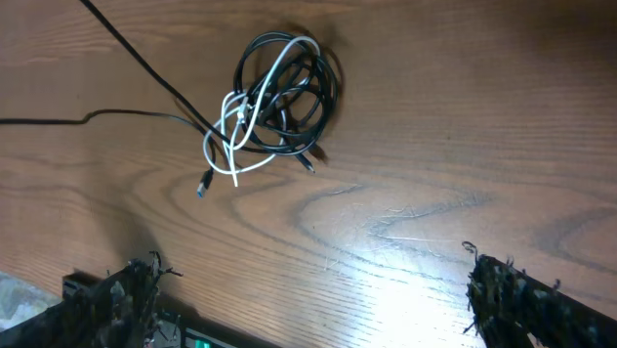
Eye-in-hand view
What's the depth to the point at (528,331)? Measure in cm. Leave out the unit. 7.2
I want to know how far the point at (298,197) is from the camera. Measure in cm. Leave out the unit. 35.8
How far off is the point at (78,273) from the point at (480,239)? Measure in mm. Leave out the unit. 646
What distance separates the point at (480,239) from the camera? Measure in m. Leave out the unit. 0.278
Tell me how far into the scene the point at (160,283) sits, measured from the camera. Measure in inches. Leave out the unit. 18.3
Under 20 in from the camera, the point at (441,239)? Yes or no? yes
